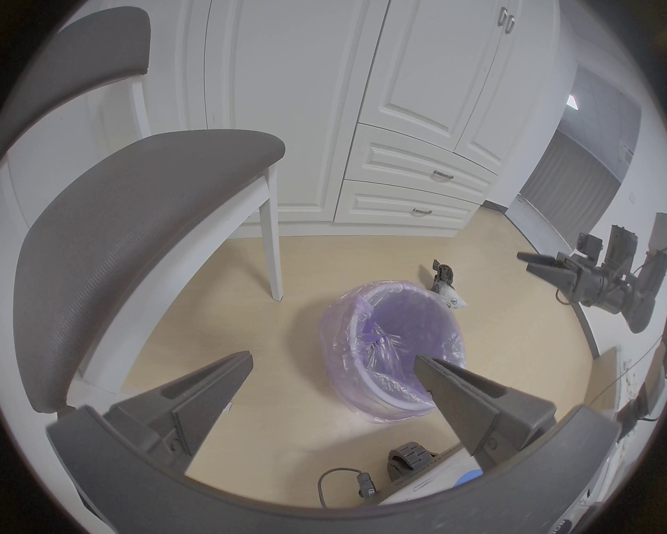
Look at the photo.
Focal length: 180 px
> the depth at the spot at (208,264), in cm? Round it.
approx. 57 cm
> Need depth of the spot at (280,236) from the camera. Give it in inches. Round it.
approx. 28 in
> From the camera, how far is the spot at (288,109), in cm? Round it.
approx. 36 cm
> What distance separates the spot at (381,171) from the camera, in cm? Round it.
approx. 56 cm
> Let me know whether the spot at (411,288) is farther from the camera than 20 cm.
yes
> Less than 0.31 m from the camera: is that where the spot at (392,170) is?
no
